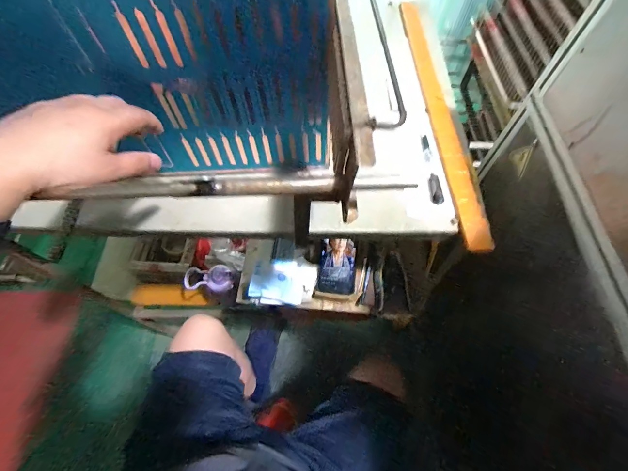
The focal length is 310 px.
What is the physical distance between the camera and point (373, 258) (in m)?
0.639

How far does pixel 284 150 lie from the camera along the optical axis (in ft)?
1.464

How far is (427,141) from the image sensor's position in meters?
0.496

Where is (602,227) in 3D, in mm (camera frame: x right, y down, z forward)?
(302, -8, 322)

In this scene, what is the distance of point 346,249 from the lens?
0.613 metres

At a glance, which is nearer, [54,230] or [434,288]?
[54,230]

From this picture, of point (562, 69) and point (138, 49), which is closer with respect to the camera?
point (138, 49)

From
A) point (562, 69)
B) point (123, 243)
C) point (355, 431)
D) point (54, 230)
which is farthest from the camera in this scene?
point (123, 243)

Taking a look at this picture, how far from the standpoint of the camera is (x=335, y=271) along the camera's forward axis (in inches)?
23.83

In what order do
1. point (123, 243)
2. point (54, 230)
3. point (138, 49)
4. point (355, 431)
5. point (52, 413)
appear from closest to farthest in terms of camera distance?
point (138, 49), point (54, 230), point (355, 431), point (123, 243), point (52, 413)

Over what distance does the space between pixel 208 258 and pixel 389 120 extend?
560 mm

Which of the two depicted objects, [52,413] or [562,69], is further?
[52,413]

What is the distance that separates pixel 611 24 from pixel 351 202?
12.74 inches

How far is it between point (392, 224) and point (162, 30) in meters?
0.346

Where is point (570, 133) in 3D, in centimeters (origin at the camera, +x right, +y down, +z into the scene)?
(30.3, -12.1, 36.3)

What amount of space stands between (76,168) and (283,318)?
0.875m

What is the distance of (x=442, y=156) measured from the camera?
47.5 centimetres

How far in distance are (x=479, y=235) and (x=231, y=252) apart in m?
0.589

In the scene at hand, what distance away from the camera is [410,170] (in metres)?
0.467

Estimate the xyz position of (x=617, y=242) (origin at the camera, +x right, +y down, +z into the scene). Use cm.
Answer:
(30.2, 0.7, 30.7)

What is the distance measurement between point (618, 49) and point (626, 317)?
26.4 centimetres

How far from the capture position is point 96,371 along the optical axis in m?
1.002

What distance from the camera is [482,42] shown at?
69.4 centimetres
